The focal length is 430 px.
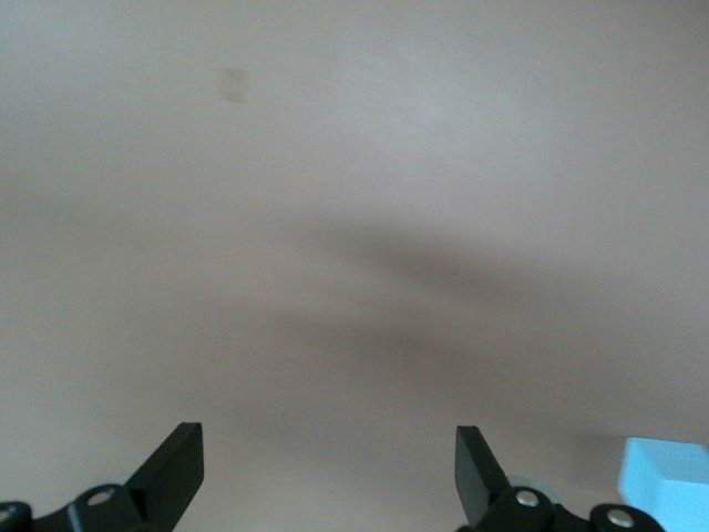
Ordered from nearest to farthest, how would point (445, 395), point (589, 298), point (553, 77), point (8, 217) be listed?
point (553, 77)
point (589, 298)
point (445, 395)
point (8, 217)

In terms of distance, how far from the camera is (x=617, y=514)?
0.095 m

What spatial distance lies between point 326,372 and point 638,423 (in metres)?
0.300

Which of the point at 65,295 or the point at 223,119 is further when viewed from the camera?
the point at 65,295

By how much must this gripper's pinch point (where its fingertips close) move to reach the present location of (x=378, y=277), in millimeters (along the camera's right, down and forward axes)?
(29, -56, 238)

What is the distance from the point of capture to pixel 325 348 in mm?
429

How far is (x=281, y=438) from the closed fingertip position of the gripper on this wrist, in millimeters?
331

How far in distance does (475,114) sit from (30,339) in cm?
53.2

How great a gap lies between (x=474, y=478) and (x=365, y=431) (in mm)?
341

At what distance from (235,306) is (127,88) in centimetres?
22.7

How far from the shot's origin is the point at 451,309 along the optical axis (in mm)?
399

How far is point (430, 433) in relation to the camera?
43.4cm

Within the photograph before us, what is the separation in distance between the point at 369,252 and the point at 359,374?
125 mm

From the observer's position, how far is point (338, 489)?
0.468 meters

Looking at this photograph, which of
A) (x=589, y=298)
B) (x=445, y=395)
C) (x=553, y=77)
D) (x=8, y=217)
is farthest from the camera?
(x=8, y=217)

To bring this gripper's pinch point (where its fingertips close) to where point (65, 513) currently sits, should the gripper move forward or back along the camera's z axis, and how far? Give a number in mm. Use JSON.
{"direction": "back", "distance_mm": 62}

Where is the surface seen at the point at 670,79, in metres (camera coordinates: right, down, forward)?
(0.239, -0.147, 0.326)

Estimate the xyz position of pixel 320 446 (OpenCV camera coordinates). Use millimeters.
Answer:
(-40, 188, 459)

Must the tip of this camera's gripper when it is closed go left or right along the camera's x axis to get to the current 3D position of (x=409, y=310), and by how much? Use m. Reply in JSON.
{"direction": "right", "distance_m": 0.059}

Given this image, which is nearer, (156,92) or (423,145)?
(423,145)

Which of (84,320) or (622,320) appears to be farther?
(84,320)

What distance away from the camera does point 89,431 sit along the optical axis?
50.5cm

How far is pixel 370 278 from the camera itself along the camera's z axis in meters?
0.404

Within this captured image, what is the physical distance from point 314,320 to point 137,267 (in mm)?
192

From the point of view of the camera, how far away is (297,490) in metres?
0.477

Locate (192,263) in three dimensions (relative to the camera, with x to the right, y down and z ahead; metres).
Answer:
(-0.166, -0.008, 0.429)

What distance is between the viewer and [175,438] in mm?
136
